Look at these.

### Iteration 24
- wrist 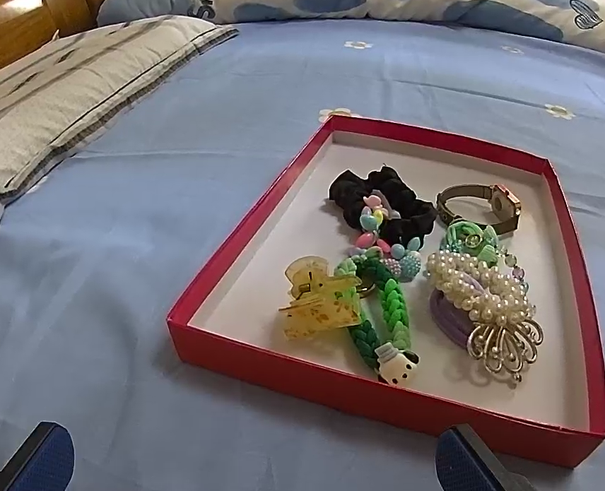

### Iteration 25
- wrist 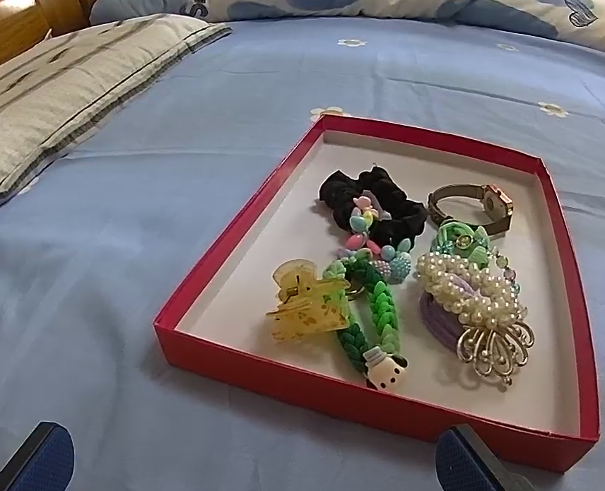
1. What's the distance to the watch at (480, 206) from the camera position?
33.0cm
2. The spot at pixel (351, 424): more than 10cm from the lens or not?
yes
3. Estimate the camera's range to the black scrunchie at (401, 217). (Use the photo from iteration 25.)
29.1cm
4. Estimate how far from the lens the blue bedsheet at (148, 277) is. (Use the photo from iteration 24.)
26.4cm
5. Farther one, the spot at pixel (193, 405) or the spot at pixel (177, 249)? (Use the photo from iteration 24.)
the spot at pixel (177, 249)
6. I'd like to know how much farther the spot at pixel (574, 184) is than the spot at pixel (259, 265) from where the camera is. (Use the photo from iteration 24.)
9.8cm
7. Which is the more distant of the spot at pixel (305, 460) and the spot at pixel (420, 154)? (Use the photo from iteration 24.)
the spot at pixel (420, 154)
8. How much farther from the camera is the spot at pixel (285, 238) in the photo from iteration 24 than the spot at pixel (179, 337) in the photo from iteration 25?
10.3cm
